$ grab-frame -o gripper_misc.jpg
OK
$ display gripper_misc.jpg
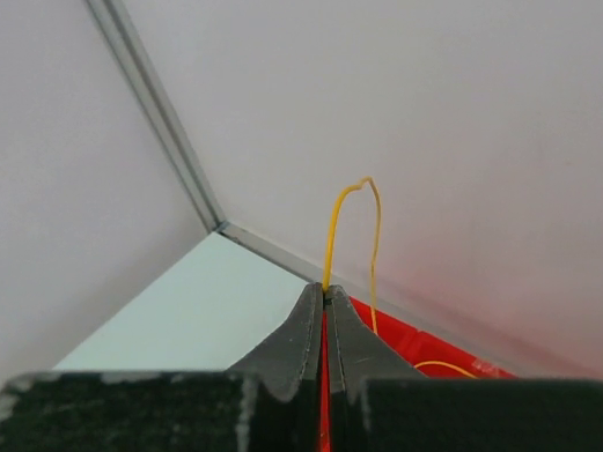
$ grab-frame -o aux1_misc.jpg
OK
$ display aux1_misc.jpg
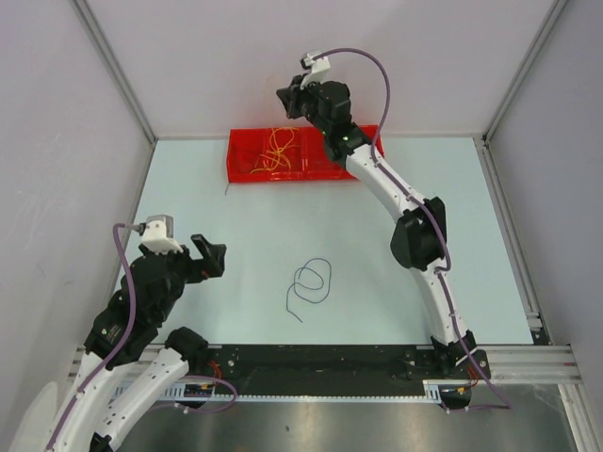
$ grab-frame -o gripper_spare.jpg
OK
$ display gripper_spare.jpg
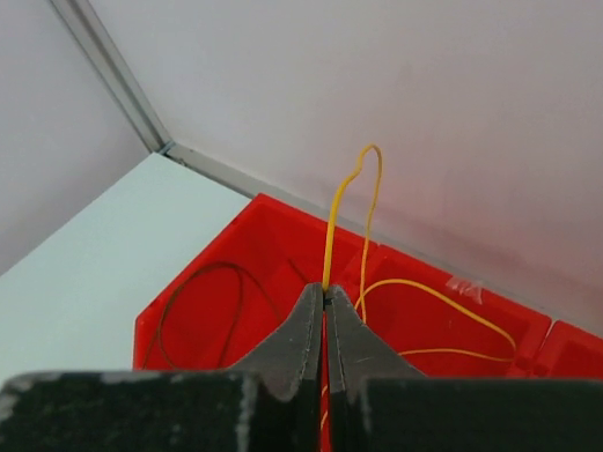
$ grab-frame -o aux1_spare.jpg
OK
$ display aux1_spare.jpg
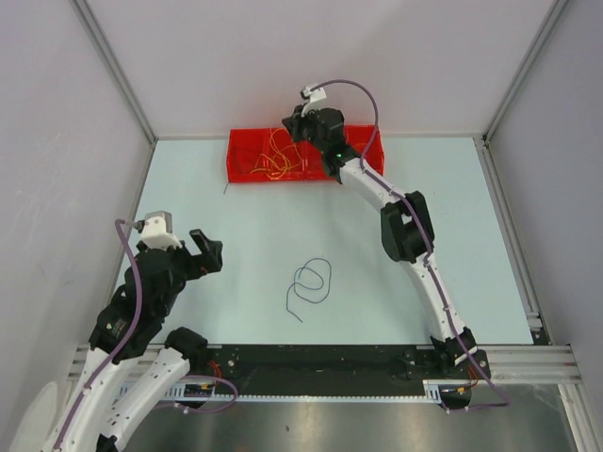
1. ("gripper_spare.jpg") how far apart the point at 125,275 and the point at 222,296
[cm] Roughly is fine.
15 cm
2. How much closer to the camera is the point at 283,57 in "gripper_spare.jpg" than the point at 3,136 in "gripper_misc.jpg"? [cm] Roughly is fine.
17 cm
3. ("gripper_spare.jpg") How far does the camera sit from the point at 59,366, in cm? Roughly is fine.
42 cm
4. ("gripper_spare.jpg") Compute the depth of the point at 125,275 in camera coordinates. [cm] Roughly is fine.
48 cm
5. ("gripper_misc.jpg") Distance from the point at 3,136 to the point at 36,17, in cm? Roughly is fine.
13 cm
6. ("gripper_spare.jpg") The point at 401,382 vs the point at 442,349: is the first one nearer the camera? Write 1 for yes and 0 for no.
1
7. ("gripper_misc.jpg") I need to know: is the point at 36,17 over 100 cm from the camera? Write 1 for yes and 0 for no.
0
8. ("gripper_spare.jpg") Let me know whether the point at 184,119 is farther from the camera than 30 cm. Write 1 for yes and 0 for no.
1
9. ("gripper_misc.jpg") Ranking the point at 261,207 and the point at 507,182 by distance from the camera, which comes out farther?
The point at 261,207
